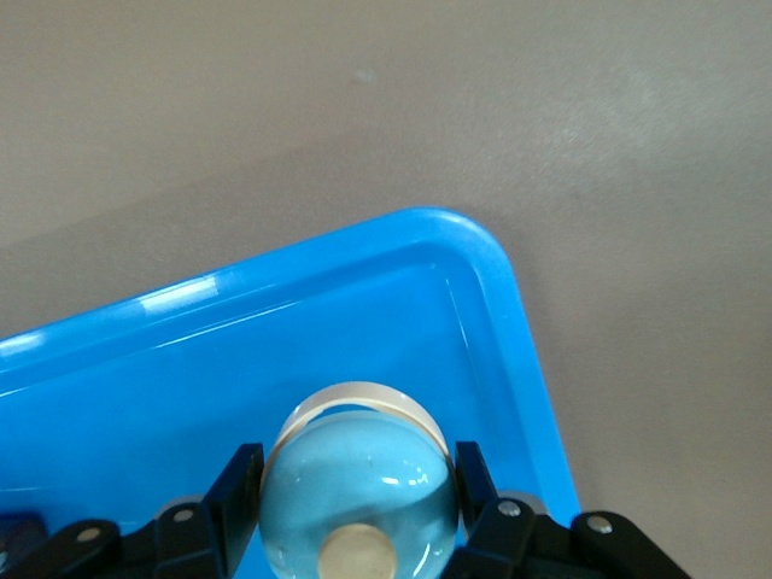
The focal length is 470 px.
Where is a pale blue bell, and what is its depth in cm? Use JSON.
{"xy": [358, 489], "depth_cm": 11.9}
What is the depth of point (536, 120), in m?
0.209
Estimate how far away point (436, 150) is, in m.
0.211
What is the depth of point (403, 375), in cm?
22.1
